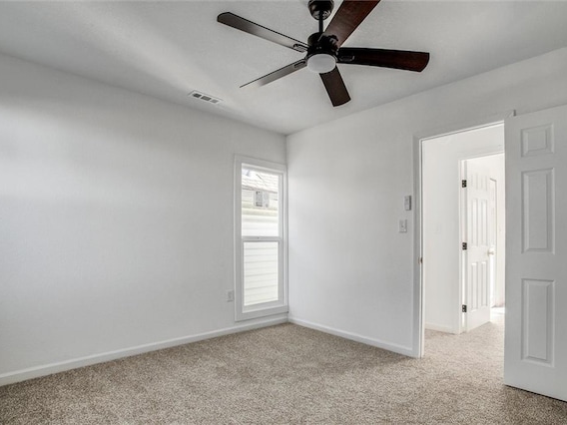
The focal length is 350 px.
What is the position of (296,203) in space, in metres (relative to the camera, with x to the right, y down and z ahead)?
(0.17, -0.12, 4.38)

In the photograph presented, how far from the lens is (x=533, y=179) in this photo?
2.42m

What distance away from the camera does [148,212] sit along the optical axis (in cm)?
334

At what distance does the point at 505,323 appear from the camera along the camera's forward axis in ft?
8.30

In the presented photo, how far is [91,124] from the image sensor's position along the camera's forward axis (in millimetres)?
3046

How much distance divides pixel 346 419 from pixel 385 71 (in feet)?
8.21

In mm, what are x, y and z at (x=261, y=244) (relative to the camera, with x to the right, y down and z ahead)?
(-271, 396, 4261)

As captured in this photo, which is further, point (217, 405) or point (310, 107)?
point (310, 107)

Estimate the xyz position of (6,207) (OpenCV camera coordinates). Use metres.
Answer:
(-2.03, -0.04, 2.63)

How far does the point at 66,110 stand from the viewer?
292 cm

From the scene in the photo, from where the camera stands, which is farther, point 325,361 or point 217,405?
point 325,361

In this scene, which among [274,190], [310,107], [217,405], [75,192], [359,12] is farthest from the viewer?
[274,190]

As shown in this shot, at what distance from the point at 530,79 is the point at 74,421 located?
3796 millimetres

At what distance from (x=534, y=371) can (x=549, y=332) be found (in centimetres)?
30

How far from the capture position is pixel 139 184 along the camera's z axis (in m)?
3.29

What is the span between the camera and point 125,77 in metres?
2.99

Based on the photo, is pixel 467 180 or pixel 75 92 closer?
pixel 75 92

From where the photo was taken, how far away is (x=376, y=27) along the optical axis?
7.17ft

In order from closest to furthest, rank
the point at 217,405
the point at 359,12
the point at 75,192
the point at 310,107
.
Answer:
1. the point at 359,12
2. the point at 217,405
3. the point at 75,192
4. the point at 310,107

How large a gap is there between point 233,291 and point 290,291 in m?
0.83

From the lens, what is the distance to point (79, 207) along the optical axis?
295 centimetres

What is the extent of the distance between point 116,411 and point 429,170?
3901 mm

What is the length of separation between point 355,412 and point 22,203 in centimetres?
280
